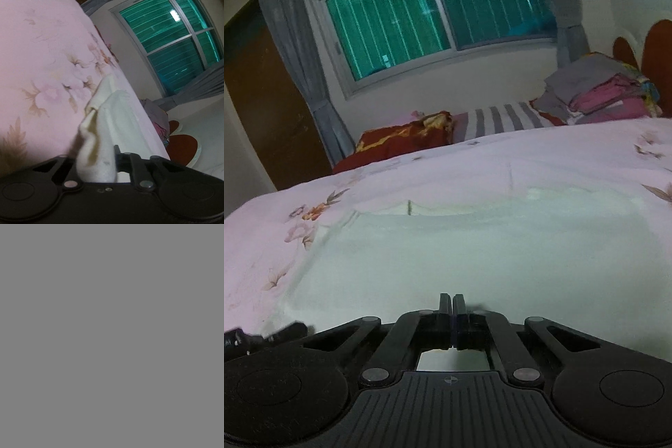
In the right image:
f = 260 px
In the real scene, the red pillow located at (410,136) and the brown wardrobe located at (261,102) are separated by 157.8cm, point to point.
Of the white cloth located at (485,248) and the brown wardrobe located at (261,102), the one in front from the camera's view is the white cloth.
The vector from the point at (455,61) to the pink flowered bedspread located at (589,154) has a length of 153.8cm.
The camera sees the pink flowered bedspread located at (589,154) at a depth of 30.3cm.
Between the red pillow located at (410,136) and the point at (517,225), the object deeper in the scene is the red pillow located at (410,136).
